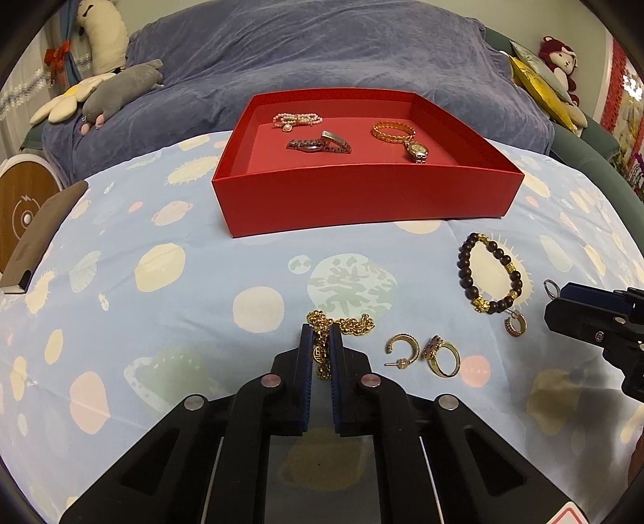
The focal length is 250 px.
the point at (328, 484) depth value (metres): 0.082
farther of the point at (428, 200) and the point at (286, 355): point at (428, 200)
spatial distance the point at (328, 484) to the point at (428, 200) (metres): 0.186
estimated depth of the point at (345, 190) (metres): 0.152
est. distance the point at (160, 383) to the point at (284, 206) (metres): 0.133
d_depth(the point at (284, 206), the point at (430, 326)) (metres): 0.026
range the point at (430, 326) to the point at (286, 355) (metres): 0.083
